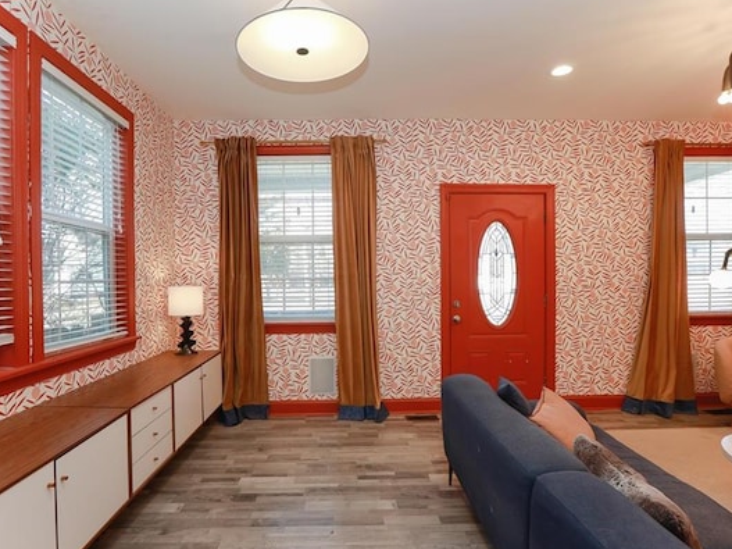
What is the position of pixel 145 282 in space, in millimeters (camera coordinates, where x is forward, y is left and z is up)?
(2961, 1817, -69)

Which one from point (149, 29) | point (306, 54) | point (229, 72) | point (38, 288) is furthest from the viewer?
point (229, 72)

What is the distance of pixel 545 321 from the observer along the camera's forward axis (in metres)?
3.73

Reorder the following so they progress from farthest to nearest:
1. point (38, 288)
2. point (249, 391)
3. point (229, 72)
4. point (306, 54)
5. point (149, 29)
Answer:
point (249, 391), point (229, 72), point (149, 29), point (38, 288), point (306, 54)

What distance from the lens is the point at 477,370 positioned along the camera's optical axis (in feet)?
12.1

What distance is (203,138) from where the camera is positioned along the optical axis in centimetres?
352

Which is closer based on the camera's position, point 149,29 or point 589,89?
point 149,29

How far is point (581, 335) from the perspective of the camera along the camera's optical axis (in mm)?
3756

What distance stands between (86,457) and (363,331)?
228 cm

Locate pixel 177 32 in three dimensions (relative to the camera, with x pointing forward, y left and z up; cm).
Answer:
(227, 117, 150)

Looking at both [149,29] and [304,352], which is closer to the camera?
[149,29]

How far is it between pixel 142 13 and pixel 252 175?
4.79 feet

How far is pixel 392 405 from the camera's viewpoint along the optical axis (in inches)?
142

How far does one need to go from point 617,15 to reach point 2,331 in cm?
374

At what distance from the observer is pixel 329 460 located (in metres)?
2.67

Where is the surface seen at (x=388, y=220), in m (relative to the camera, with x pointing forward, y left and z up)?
(3.61, -0.21, 0.53)

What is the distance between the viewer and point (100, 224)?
8.17ft

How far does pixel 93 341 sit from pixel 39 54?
1651 millimetres

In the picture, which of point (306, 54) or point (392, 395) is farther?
point (392, 395)

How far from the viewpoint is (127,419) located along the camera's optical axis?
1.83m

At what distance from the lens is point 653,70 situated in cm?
282

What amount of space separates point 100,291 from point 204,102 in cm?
179

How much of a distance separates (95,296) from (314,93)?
87.9 inches
